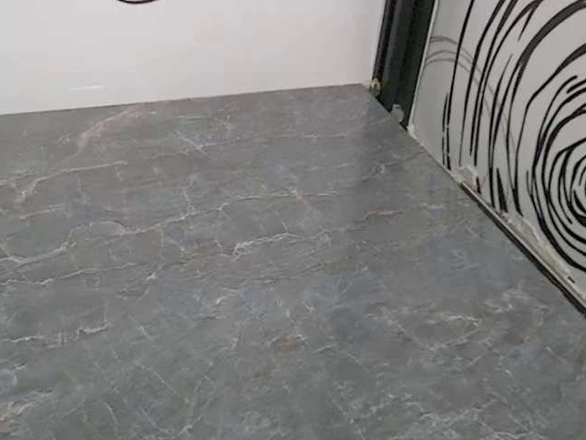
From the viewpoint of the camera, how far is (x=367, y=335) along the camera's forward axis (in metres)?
0.29

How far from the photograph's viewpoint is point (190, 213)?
35.6 cm

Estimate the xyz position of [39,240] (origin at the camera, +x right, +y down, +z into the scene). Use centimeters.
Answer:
(-14.1, 1.0, 32.5)

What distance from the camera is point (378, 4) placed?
0.53 metres

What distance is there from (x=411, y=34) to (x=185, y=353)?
35.5 cm

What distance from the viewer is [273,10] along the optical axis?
19.62 inches

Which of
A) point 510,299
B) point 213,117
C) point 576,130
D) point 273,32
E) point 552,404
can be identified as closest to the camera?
point 552,404

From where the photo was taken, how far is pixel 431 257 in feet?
1.13

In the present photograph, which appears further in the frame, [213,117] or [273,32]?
[273,32]

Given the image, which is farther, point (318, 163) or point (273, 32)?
point (273, 32)

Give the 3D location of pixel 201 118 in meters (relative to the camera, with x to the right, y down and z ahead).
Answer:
(-0.070, -0.070, 0.450)

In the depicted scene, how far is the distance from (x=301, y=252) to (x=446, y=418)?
11.5 centimetres

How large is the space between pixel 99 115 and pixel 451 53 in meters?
0.28

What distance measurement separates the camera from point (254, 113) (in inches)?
18.24

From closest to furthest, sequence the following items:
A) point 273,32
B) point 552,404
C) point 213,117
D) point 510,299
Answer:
point 552,404 → point 510,299 → point 213,117 → point 273,32

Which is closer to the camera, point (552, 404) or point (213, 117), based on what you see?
point (552, 404)

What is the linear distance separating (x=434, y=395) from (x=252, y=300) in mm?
94

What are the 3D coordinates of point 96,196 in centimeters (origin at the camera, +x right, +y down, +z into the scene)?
(-12.1, -1.3, 36.1)

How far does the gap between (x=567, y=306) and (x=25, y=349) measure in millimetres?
264

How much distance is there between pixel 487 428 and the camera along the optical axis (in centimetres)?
25.7

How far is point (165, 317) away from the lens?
28.8cm

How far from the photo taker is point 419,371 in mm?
279

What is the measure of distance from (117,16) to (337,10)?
181mm
